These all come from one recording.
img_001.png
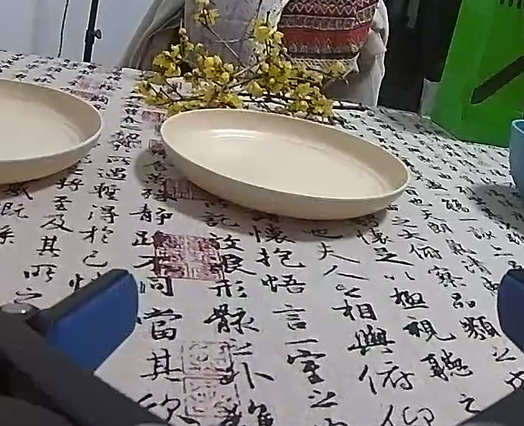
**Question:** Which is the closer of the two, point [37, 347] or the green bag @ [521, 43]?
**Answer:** point [37, 347]

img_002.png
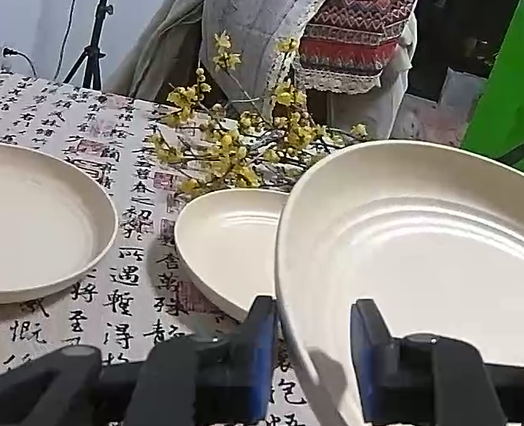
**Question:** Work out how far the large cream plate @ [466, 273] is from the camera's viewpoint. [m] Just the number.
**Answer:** 0.223

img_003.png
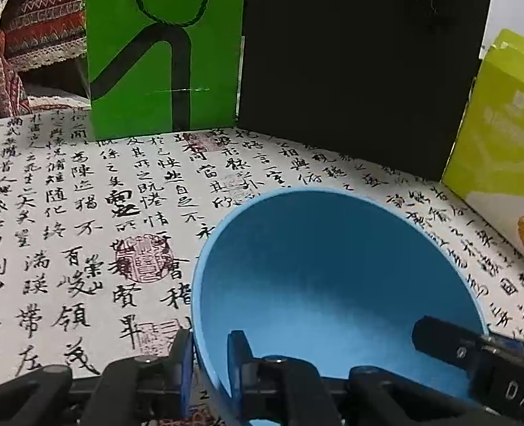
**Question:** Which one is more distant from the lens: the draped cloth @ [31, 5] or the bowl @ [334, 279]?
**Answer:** draped cloth

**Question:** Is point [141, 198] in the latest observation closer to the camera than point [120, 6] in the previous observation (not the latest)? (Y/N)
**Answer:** Y.

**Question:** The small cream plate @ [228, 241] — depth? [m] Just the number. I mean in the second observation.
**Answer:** 0.515

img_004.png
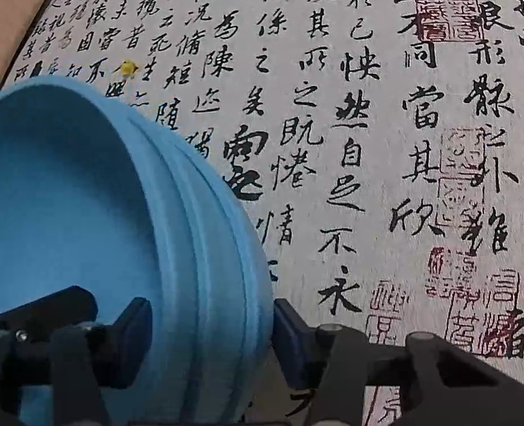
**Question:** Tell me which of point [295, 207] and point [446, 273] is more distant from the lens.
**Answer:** point [295, 207]

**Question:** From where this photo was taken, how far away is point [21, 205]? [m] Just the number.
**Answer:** 0.167

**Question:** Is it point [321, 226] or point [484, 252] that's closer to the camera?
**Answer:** point [484, 252]

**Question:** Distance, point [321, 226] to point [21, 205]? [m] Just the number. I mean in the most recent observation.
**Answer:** 0.141

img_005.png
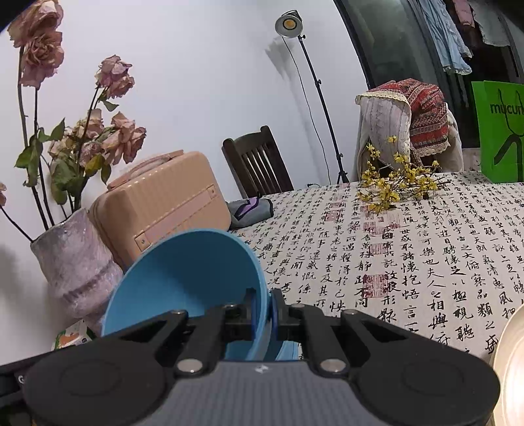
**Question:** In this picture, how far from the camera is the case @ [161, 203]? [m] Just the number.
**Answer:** 0.491

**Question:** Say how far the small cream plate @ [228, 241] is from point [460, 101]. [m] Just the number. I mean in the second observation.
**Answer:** 3.826

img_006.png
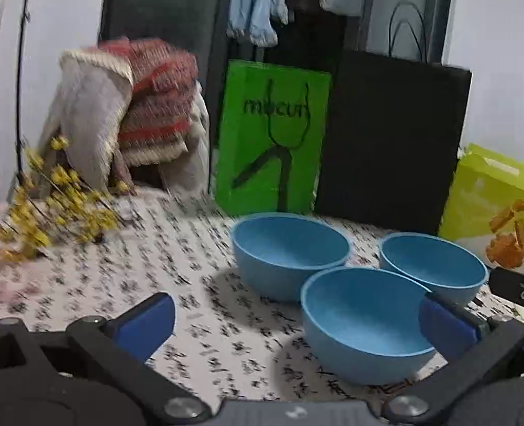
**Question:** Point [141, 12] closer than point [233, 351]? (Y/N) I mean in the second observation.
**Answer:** N.

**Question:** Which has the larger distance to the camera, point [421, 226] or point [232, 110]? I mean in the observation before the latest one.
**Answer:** point [232, 110]

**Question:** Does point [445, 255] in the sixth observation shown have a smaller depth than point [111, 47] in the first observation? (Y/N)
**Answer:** Y.

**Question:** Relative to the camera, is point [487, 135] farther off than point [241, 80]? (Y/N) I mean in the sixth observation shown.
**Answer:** Y.

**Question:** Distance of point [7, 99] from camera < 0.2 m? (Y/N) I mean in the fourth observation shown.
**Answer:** Y.

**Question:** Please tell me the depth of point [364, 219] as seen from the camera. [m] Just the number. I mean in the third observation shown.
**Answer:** 0.236

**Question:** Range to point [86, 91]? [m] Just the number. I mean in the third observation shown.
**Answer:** 1.088

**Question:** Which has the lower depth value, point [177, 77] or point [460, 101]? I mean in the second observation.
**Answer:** point [177, 77]

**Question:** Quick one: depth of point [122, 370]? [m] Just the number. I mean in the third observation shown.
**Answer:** 0.090

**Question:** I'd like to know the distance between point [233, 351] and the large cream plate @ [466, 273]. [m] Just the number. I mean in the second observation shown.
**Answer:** 0.146

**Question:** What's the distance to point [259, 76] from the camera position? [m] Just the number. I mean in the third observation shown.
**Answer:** 0.485

